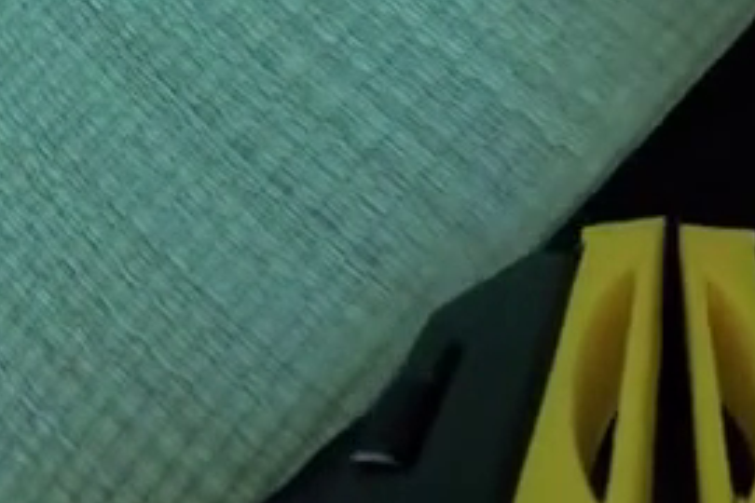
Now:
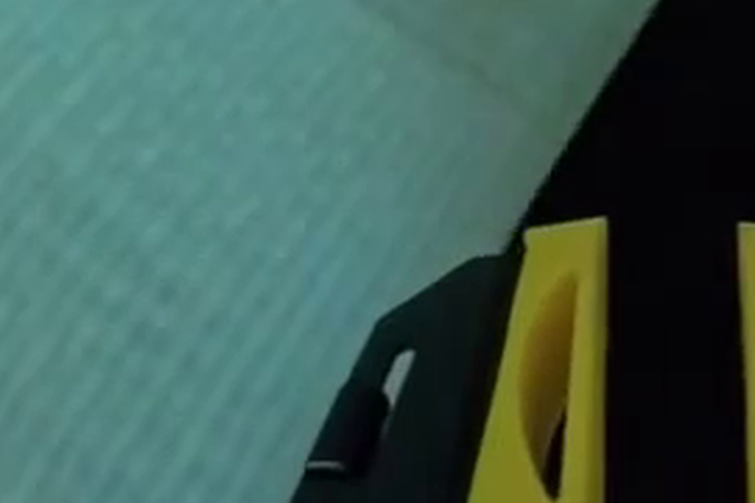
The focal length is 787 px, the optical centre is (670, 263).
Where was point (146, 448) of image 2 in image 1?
out of view
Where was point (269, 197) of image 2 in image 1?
out of view
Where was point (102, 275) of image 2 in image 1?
out of view
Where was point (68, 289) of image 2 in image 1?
out of view
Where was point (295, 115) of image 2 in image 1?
out of view
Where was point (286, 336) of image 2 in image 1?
out of view
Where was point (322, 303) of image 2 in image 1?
out of view
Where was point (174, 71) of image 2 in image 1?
out of view
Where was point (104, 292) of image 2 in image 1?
out of view
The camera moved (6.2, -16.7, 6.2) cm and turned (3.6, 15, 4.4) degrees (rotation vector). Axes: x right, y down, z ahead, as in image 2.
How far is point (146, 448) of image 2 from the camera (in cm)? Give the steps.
In image 1: out of view, so can't triangulate
Depth by eye ≈ 24.7 cm
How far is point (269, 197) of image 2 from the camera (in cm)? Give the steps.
In image 1: out of view, so can't triangulate
Depth by eye ≈ 29.8 cm
